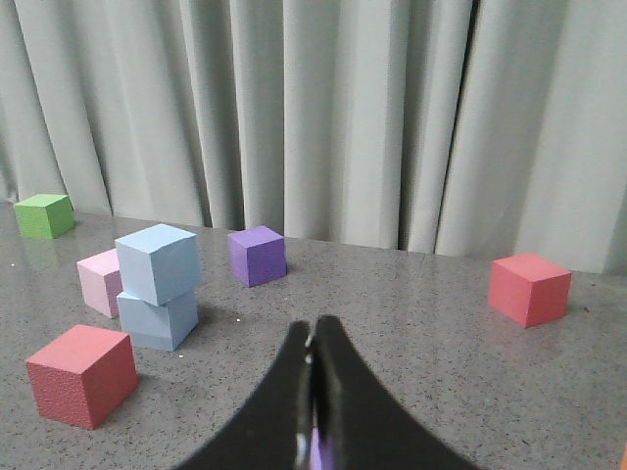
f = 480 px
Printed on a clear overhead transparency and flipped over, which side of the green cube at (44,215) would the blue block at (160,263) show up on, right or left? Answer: left
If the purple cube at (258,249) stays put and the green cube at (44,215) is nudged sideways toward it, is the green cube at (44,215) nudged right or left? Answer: right
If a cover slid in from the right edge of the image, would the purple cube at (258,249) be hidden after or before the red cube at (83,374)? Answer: before
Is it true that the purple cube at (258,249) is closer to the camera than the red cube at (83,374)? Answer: no
